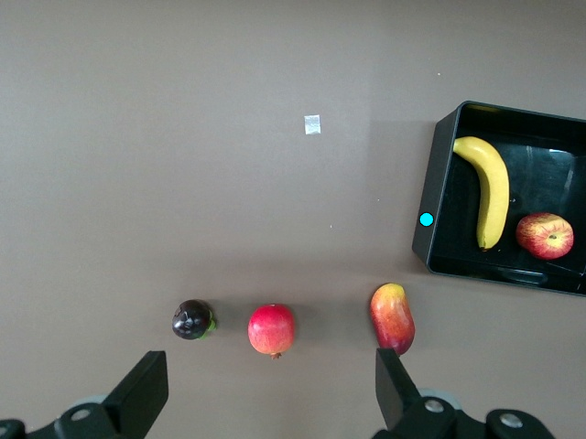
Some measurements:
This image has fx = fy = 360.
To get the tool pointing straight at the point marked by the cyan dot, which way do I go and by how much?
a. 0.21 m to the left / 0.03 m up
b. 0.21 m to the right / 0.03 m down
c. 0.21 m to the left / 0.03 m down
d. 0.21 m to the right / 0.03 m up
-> d
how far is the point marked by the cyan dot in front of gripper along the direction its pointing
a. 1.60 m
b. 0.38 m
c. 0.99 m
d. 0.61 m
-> b
